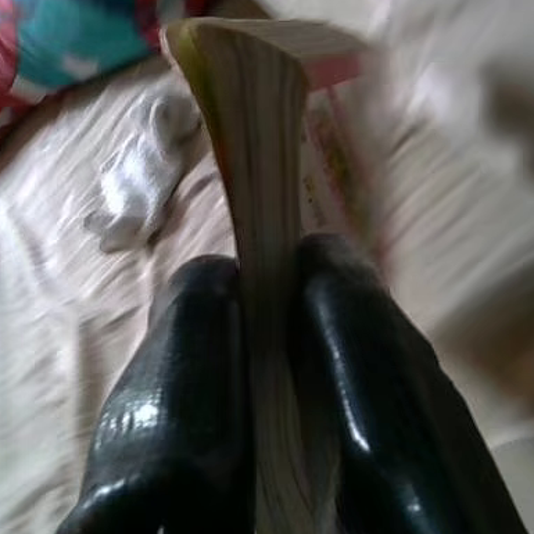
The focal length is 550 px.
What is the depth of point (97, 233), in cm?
56.0
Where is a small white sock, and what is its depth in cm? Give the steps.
Location: (140, 176)
Edges: (109, 251), (173, 91)
Span in pixels = √((173 - 109)² + (251 - 91)²) = 172 px
Real span ≈ 17.9 cm
Depth = focal length · real span / span in pixels = 550 · 17.9 / 172 = 57.2 cm
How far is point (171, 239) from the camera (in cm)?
51.9
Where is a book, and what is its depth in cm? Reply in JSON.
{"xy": [273, 83], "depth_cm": 9.4}
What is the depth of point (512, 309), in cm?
26.7
